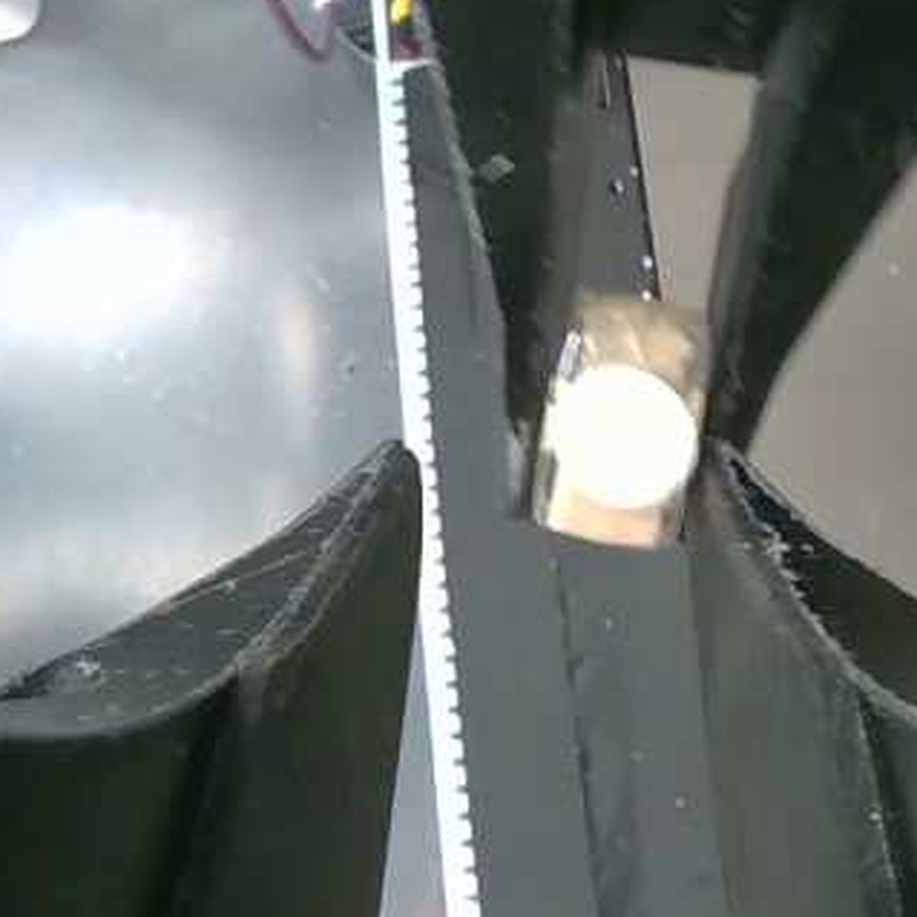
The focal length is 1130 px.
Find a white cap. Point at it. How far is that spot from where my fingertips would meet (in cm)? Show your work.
Where the fingertips would meet: pixel (555, 464), depth ≈ 14.9 cm
White cap: pixel (625, 444), depth ≈ 12.4 cm
Forward = object depth - fingertip depth = 12.4 - 14.9 = -2.5 cm
Right of the fingertips ≈ 0.8 cm
Down from the fingertips ≈ -0.6 cm
Straight-line distance = √(forward² + right² + down²) = √((-2.5)² + 0.8² + (-0.6)²) = 2.7 cm
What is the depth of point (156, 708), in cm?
6.2
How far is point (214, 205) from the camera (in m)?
0.594
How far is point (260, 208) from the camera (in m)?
0.585
